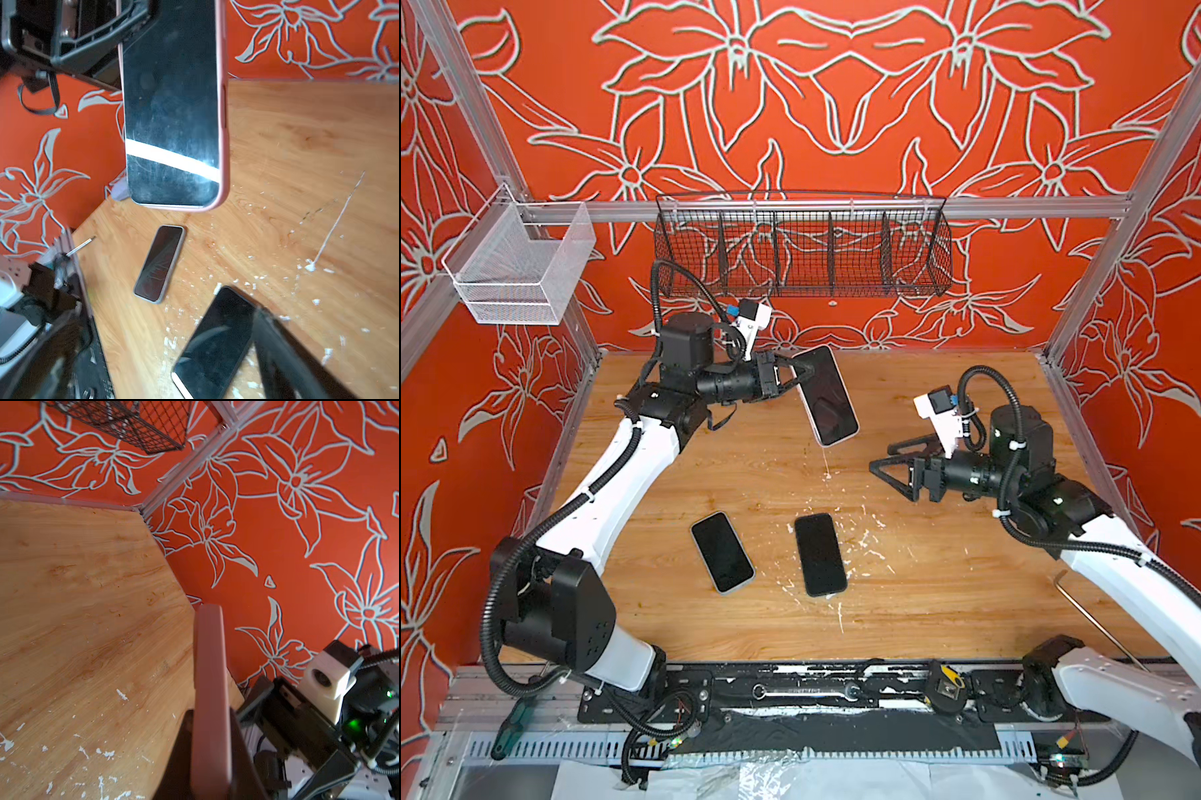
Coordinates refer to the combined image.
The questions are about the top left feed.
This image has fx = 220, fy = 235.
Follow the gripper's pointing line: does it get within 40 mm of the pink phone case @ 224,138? no
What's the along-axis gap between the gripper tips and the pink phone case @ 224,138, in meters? 0.056 m
